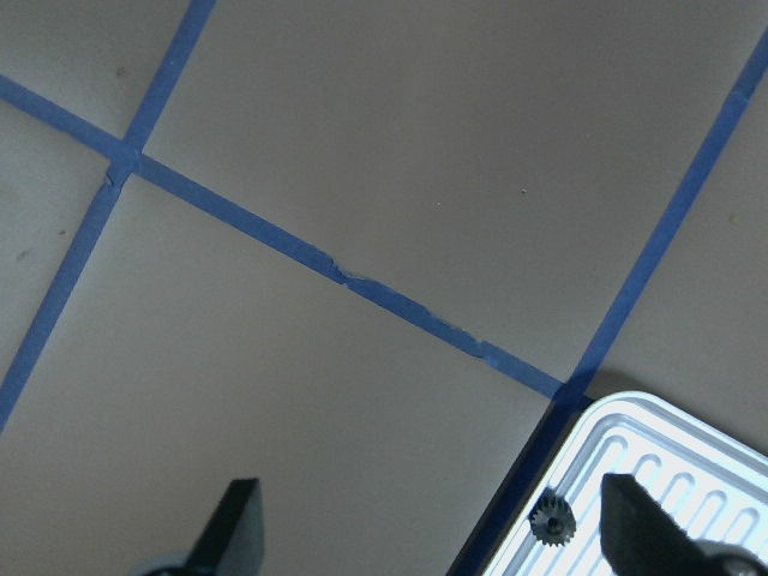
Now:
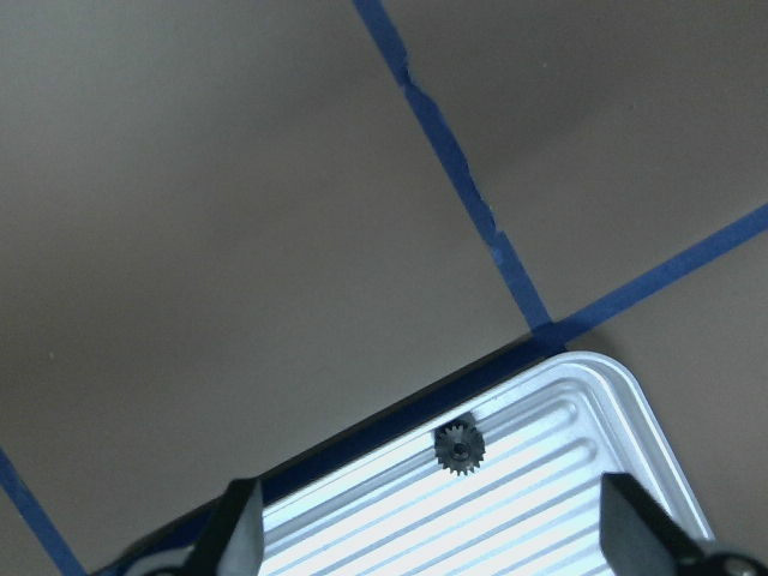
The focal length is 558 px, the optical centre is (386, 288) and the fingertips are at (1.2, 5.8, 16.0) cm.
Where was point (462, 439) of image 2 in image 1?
[551, 516]
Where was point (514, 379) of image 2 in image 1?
[564, 443]
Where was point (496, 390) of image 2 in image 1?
[556, 459]
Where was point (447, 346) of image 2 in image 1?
[496, 448]
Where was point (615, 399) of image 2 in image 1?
[648, 411]
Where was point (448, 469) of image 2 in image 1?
[553, 544]
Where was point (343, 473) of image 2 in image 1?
out of view
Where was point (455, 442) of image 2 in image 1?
[546, 519]
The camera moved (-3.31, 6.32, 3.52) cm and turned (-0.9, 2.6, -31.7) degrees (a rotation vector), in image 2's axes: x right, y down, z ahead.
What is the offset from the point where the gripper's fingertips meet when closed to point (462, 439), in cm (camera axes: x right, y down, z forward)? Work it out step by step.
Match in image 1: (551, 516)
Lens distortion: small
With the camera's turn undone = (551, 516) rotated by (0.9, -2.6, 31.7) degrees = (385, 550)
Shift in y = 550 - 439 = 111 px
Pixels from centre = 550 - 288 = 262 px
Depth = (focal length · move down - pixels from centre · move ahead) / shift = (558 · 6.32 - 262 · 3.52) / 111 = (3526.56 - 922.24) / 111 = 2604.32 / 111 = 23.5 cm
Right of the camera = (x - centre x) · depth / focal length = (462 - 386) · 23.5 / 558 = 3.2 cm
Down from the camera = (y - centre y) · depth / focal length = (439 - 288) · 23.5 / 558 = 6.4 cm
From the fingertips = (right, down, depth) - fingertips = (3.2, 6.4, 23.5) - (1.2, 5.8, 16.0) = (2.0, 0.6, 7.5) cm
Between the fingers? no
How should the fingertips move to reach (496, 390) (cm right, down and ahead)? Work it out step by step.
Match in image 1: (556, 459)
Lens distortion: small
With the camera's turn undone = (556, 459) rotated by (0.9, -2.6, 31.7) degrees = (418, 505)
Shift in y = 505 - 390 = 115 px
Pixels from centre = 505 - 288 = 217 px
Depth = (focal length · move down - pixels from centre · move ahead) / shift = (558 · 6.32 - 217 · 3.52) / 115 = (3526.56 - 763.84) / 115 = 2762.72 / 115 = 24.0 cm
Right of the camera = (x - centre x) · depth / focal length = (496 - 386) · 24.0 / 558 = 4.7 cm
Down from the camera = (y - centre y) · depth / focal length = (390 - 288) · 24.0 / 558 = 4.4 cm
From the fingertips = (right, down, depth) - fingertips = (4.7, 4.4, 24.0) - (1.2, 5.8, 16.0) = (3.5, -1.4, 8.0) cm
Between the fingers? no
